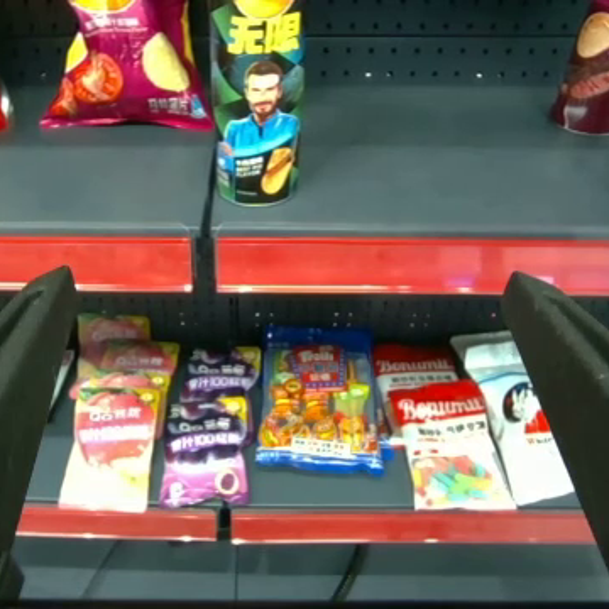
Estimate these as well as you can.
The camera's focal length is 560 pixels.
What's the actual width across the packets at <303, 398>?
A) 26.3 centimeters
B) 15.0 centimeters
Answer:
B)
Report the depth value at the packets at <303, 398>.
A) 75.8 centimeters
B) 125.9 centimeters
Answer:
A)
